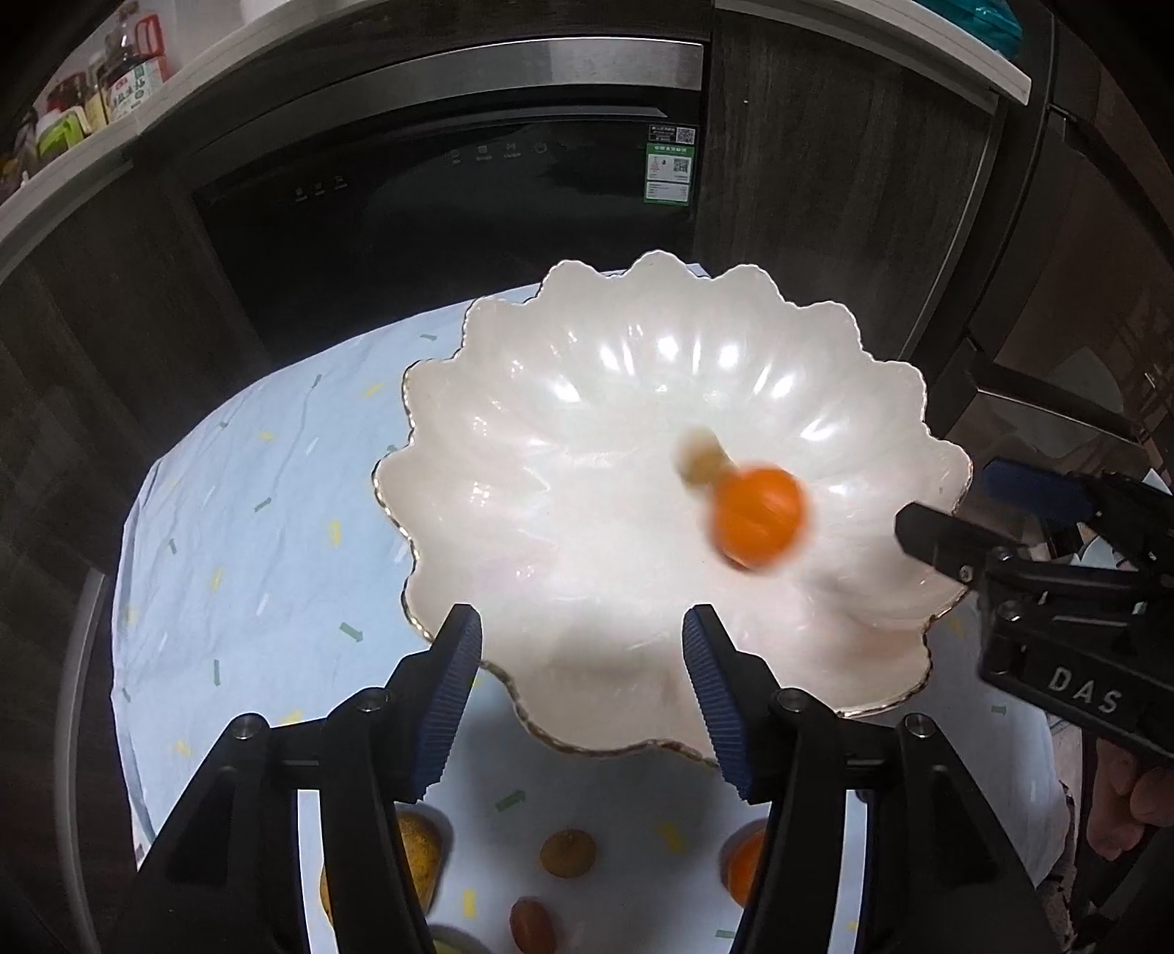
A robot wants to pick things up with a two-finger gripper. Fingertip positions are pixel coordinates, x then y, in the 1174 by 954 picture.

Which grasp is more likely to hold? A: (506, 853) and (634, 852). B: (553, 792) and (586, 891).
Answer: A

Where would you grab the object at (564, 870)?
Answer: [[518, 842], [621, 856]]

